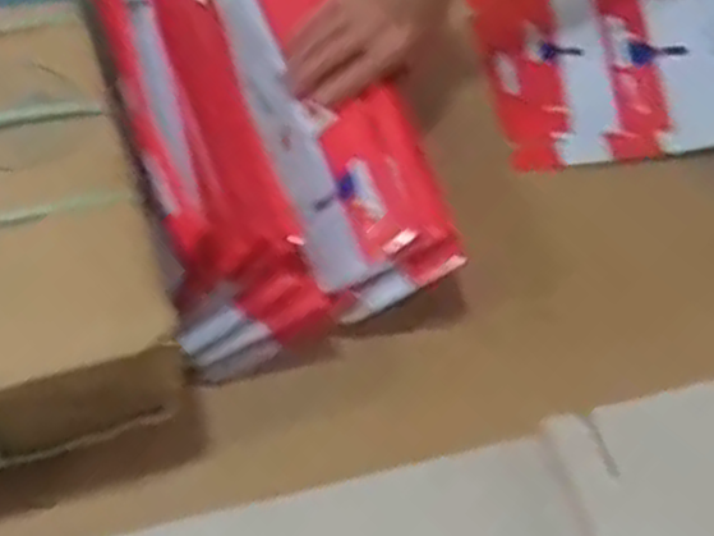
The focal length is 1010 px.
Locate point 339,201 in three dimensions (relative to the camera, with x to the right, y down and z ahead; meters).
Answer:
(-0.013, -0.049, 0.745)

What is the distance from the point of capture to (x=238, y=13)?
2.836ft

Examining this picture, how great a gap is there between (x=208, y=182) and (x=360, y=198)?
0.120 metres

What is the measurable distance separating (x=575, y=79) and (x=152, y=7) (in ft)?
1.302

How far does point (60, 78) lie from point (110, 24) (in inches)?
3.15

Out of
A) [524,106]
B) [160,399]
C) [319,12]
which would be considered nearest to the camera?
[160,399]

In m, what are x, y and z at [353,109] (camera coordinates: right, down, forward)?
(-0.003, -0.124, 0.781)

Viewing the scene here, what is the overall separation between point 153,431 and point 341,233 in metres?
0.197

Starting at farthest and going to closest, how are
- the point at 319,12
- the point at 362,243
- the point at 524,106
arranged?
1. the point at 524,106
2. the point at 319,12
3. the point at 362,243

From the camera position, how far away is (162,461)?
680 millimetres

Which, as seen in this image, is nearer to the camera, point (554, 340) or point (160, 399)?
point (160, 399)

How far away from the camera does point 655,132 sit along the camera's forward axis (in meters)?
0.891

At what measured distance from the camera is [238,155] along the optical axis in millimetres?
735

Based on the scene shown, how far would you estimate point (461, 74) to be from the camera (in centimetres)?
91.2

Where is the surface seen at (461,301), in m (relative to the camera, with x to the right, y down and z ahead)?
(0.081, 0.025, 0.779)

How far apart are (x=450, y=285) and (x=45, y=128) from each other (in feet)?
1.051

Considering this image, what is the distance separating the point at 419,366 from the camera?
0.790 metres

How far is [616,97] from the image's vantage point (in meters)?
0.920

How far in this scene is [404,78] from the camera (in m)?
0.877

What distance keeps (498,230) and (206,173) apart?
0.307 metres

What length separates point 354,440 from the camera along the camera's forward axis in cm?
79.8

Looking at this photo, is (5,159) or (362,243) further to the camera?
(362,243)
